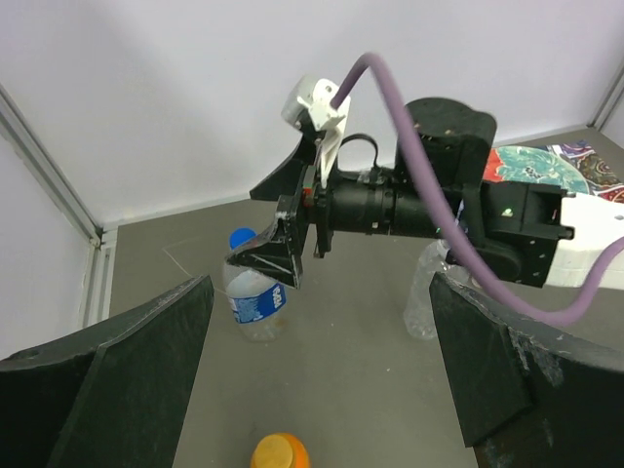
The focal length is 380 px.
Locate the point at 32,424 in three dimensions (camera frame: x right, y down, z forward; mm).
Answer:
(-47, 31, 62)

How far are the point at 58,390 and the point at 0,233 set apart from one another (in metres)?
0.606

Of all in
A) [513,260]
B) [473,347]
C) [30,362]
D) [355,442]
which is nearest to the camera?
[30,362]

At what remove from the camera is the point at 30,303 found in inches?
21.81

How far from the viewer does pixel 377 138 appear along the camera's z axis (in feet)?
2.668

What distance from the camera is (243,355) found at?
1.863 feet

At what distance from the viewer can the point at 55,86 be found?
0.581 m

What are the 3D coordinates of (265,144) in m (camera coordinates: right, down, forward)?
(-0.102, -0.178, 0.754)

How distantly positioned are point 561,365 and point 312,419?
487 mm

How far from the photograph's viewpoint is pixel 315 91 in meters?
0.279

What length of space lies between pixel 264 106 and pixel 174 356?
0.644 meters

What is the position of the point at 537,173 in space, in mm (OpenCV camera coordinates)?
(460, -128, 787)

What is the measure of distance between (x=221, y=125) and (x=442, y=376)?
559 millimetres

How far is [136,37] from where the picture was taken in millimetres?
563

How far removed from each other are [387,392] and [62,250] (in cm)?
60.3

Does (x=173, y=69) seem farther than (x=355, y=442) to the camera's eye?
Yes

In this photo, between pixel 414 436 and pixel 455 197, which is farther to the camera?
pixel 414 436

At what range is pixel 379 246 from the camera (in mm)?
693

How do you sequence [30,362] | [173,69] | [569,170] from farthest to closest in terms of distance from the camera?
[569,170], [173,69], [30,362]

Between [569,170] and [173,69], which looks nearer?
[173,69]

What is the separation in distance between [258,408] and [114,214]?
20.02 inches

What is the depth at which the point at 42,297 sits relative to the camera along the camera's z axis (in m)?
0.587

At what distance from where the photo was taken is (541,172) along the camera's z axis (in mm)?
786
